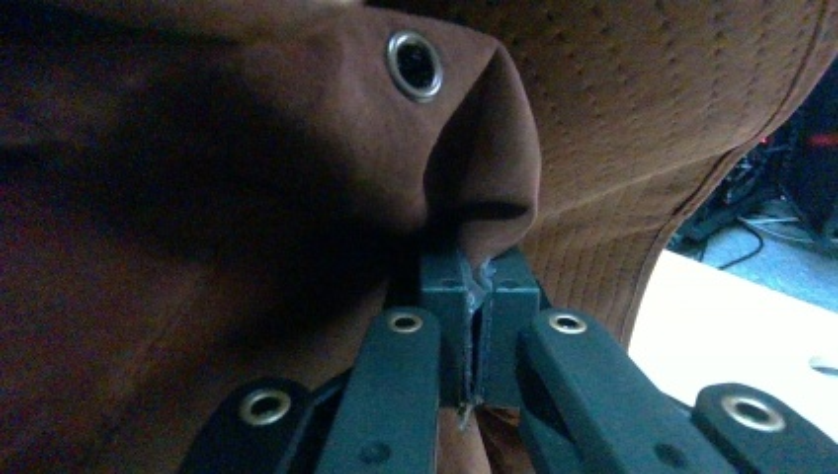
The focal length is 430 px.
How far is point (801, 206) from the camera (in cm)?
164.8
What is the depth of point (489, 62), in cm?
8.4
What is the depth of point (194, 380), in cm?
8.1
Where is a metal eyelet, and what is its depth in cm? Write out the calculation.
Pixel: (414, 64)
Edge pixels: (397, 31), (432, 100)
Apparent span = sqrt((432 - 397)**2 + (100 - 31)**2) = 77 px
True span ~ 1.3 cm
Depth = focal length * true span / apparent span = 430 * 1.3 / 77 = 7.3 cm
